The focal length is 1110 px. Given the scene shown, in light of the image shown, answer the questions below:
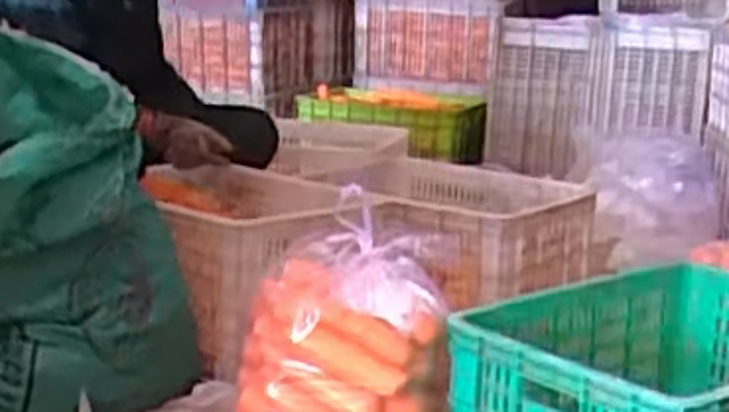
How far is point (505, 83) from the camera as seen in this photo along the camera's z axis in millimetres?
2913

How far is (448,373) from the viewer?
129.6cm

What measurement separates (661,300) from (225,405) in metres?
0.647

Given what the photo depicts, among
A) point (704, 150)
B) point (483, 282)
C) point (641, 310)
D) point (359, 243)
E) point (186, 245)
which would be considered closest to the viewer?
point (359, 243)

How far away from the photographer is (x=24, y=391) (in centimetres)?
145.5

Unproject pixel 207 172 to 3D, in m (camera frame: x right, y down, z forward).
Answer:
(-0.295, -0.063, 2.099)

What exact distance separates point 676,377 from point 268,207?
92.5 centimetres

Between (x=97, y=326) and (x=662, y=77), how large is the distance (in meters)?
1.827

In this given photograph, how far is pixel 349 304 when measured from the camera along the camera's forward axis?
1.253 meters

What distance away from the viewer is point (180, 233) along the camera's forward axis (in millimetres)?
1686

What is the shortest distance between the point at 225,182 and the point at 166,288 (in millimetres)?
539

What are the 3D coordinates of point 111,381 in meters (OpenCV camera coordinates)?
(-0.340, 0.236, 1.496)

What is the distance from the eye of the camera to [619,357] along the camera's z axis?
148.9cm

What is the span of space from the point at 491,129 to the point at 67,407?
1.654 metres

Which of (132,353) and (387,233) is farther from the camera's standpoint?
(132,353)

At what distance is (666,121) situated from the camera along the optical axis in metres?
2.762

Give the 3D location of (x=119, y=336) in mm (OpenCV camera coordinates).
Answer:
(-331, 176, 1503)

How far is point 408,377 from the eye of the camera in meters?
1.246

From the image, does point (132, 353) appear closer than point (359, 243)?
No

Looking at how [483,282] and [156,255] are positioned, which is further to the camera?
[483,282]

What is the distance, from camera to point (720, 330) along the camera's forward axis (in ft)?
5.001

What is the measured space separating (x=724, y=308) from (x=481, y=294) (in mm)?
479

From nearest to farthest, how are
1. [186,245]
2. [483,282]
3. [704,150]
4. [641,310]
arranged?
[641,310] → [186,245] → [483,282] → [704,150]
